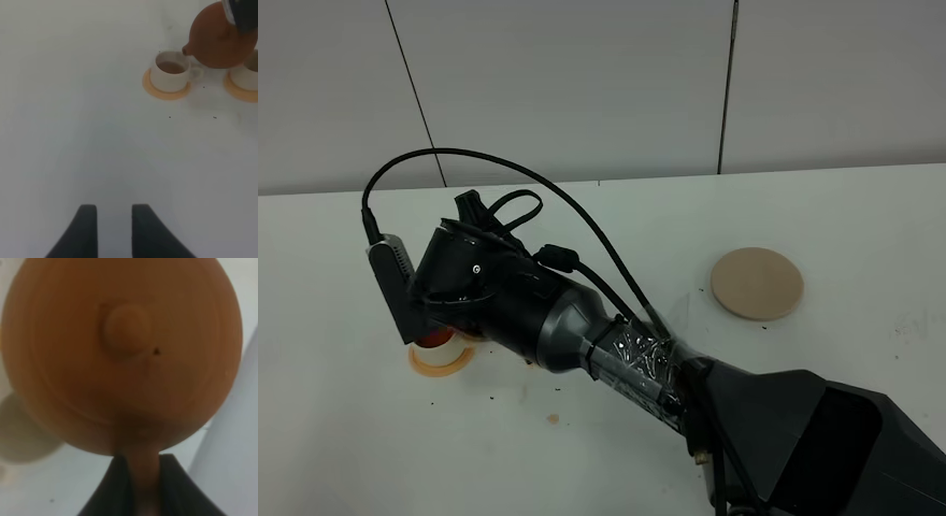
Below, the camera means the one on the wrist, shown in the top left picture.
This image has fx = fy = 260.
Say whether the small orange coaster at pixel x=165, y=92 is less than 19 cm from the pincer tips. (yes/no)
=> no
